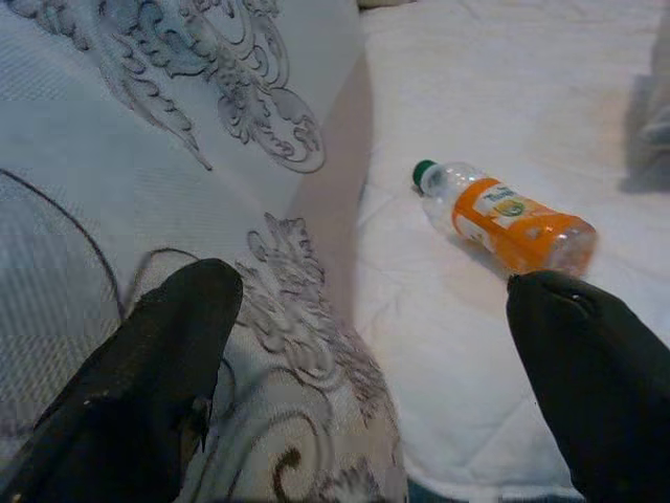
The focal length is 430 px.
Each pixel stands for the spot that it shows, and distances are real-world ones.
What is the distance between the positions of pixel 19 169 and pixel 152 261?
4.0 cm

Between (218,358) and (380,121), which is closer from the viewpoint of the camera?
(218,358)

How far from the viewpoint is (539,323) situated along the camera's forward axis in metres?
0.087

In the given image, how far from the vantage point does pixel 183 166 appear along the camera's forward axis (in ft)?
0.546

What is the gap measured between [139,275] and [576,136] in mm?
474

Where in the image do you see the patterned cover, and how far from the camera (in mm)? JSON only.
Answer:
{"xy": [158, 156], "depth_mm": 153}

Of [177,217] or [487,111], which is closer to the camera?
[177,217]

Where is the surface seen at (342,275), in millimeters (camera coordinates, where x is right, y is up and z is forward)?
(5, -18, 339)

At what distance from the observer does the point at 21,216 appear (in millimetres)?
96

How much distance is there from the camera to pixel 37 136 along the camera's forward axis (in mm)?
112

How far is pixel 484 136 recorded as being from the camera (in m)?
0.495

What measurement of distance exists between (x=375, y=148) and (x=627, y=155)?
25.8 centimetres

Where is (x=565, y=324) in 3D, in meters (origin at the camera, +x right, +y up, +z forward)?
(0.042, -0.013, 0.078)

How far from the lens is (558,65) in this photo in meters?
0.578

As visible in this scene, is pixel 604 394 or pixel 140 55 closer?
pixel 604 394

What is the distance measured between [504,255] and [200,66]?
224 mm

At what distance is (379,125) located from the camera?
0.560 metres

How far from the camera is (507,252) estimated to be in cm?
29.5
